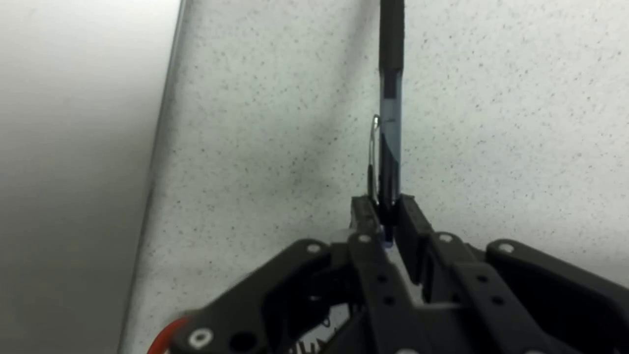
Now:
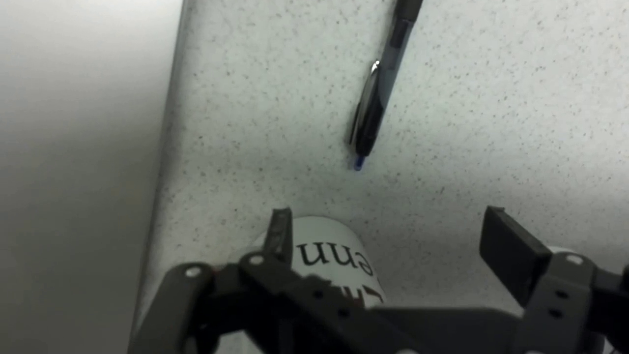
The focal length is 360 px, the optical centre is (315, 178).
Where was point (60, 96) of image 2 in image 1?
[55, 175]
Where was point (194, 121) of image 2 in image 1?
[173, 188]
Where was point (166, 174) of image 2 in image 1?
[148, 232]
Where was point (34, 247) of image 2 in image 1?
[28, 298]
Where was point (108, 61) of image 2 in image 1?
[97, 147]
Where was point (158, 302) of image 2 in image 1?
on the gripper
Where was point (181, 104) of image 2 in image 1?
[162, 175]
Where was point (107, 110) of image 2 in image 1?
[95, 185]
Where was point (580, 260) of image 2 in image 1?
on the gripper
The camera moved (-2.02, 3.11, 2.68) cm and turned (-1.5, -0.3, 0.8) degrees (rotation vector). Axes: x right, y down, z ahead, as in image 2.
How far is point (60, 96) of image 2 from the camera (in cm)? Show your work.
In image 1: (55, 175)
Lens distortion: small
Without the rotation = (55, 175) rotated by (1.5, 0.3, -0.8) degrees = (58, 169)
Shift in y = 169 - 96 = 73 px
Pixels from centre = 169 - 178 = -9 px
Depth = (focal length × move down - pixels from centre × move ahead) / shift = (360 × 3.11 - (-9) × 2.68) / 73 = (1119.6 - (-24.12)) / 73 = 1143.72 / 73 = 15.7 cm
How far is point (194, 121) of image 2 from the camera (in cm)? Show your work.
In image 1: (173, 188)
Lens distortion: small
Without the rotation = (173, 188) rotated by (1.5, 0.3, -0.8) degrees = (175, 181)
Shift in y = 181 - 121 = 60 px
Pixels from centre = 181 - 178 = 3 px
Depth = (focal length × move down - pixels from centre × move ahead) / shift = (360 × 3.11 - 3 × 2.68) / 60 = (1119.6 - 8.04) / 60 = 1111.56 / 60 = 18.5 cm
